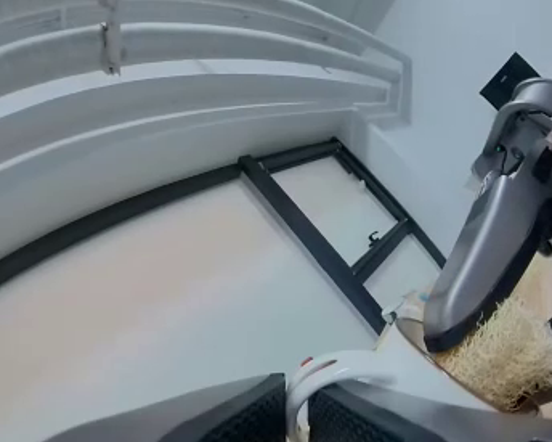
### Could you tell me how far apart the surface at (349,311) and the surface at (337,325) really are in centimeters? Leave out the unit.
10.8

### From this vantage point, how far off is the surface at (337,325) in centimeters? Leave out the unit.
103.3

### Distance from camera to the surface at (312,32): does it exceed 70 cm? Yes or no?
Yes.

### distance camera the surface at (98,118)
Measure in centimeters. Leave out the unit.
84.5

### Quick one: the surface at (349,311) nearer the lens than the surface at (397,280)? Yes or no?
Yes.

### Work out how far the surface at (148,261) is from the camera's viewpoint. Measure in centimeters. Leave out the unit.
92.7

